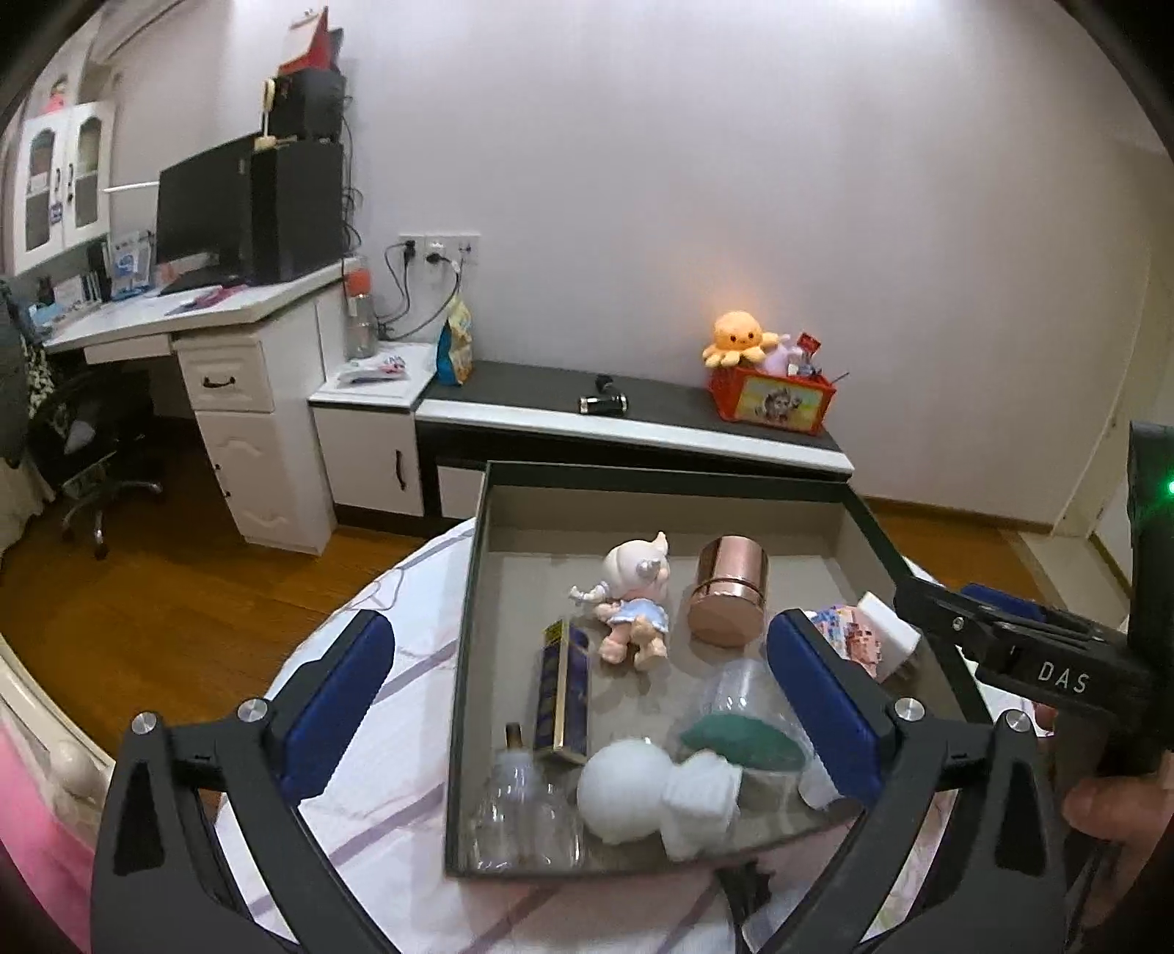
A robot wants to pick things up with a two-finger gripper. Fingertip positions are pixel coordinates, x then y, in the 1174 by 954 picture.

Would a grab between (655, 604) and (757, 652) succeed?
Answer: No

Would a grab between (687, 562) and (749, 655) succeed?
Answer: Yes

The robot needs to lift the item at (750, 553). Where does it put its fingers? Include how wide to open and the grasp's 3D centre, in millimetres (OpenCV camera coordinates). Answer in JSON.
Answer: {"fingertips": [[674, 573], [770, 618]], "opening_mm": 68, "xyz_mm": [92, 71, 267]}

